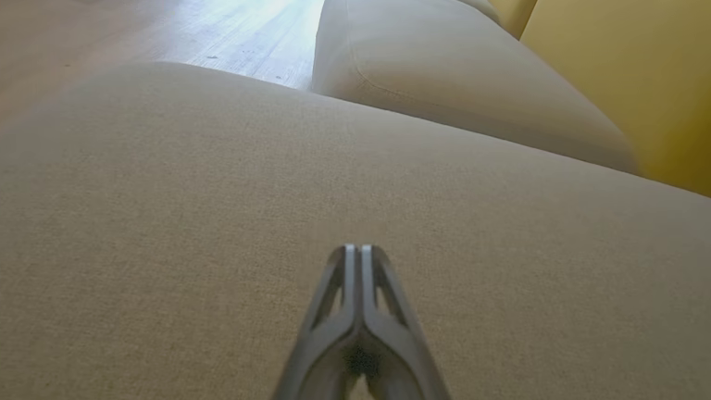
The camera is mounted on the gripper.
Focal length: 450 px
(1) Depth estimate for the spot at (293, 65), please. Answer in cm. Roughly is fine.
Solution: 174 cm
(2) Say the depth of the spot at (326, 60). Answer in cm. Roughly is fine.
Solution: 97 cm
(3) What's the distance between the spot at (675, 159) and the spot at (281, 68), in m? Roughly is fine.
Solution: 1.29 m
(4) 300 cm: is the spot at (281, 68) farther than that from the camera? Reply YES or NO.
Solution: NO
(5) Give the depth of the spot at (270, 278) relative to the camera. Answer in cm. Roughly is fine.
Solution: 25 cm
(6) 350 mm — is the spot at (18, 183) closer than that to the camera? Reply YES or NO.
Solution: YES
